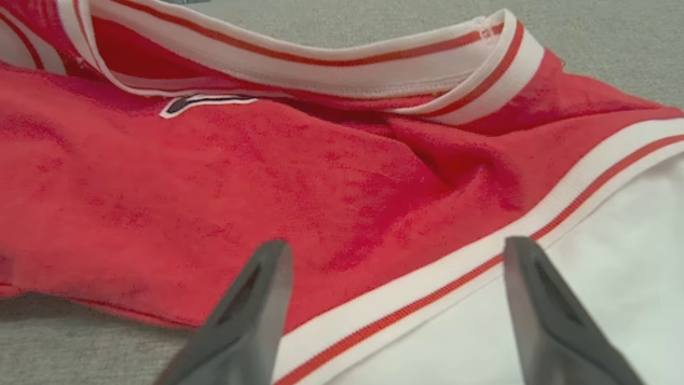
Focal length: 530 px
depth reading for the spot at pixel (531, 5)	12.7in
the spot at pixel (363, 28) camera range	12.0in
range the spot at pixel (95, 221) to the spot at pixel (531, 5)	10.9in
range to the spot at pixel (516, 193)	6.8in
